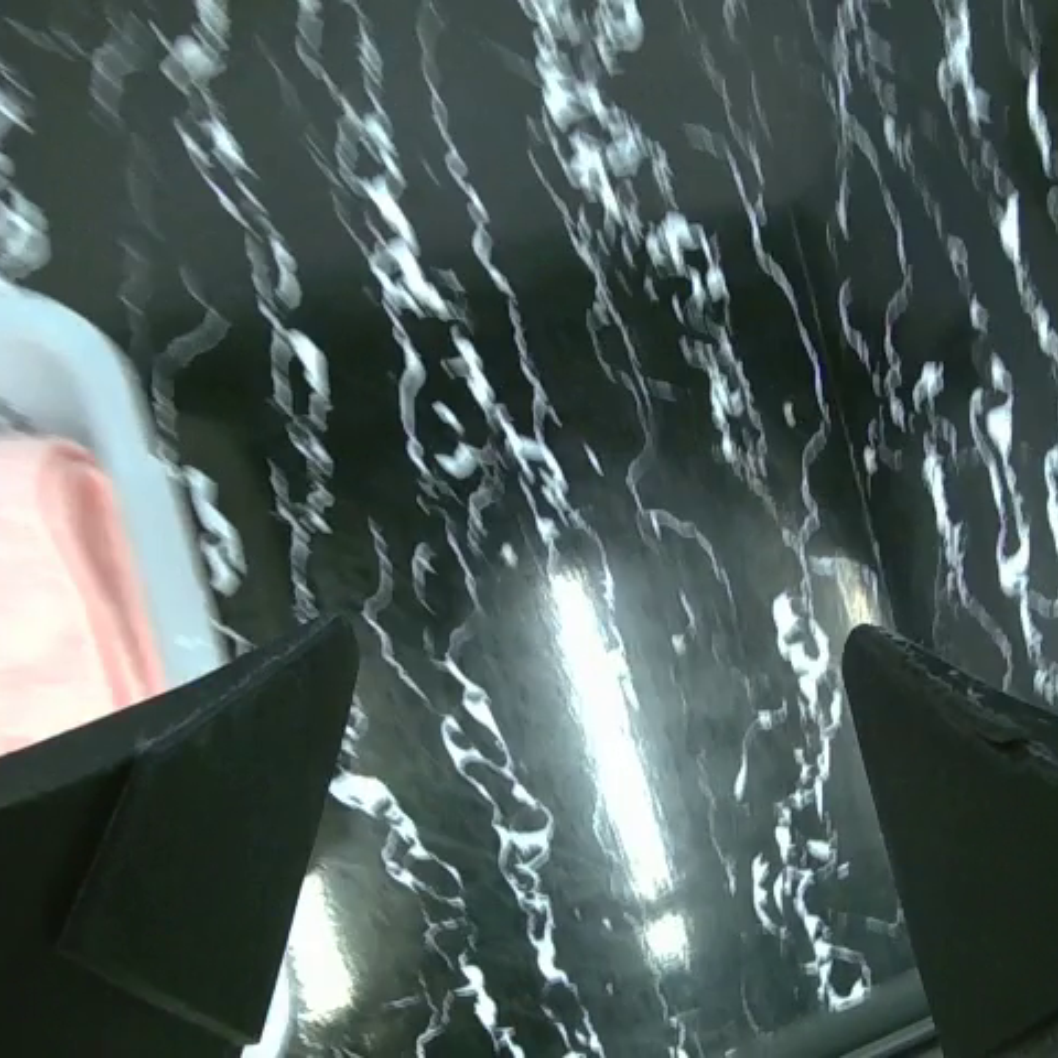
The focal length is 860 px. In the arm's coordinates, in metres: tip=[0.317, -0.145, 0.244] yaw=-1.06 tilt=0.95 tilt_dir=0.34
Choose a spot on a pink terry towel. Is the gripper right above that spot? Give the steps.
Pink terry towel: pixel (25, 629)
Where the gripper would land: (473, 612)
Gap right in the picture ≈ -0.156 m
Gap up in the picture ≈ -0.006 m
Picture right, in the arm's axes = (cos(yaw), sin(yaw)) = (cos(-1.06), sin(-1.06)) = (0.489, -0.872)
Picture up, in the arm's axes = (-sin(yaw), cos(yaw)) = (0.872, 0.489)
Move = gap right * picture right + gap up * picture up = -0.156 * (0.489, -0.872) + (-0.006) * (0.872, 0.489) = (-0.082, 0.133) m
New position = tip + move = (0.317, -0.145) + (-0.082, 0.133) = (0.235, -0.012) m
Length of the move = sqrt((-0.082)^2 + 0.133^2) = 0.156 m
Lined up (within 0.02 m)? 0.156 >= 0.02, so no
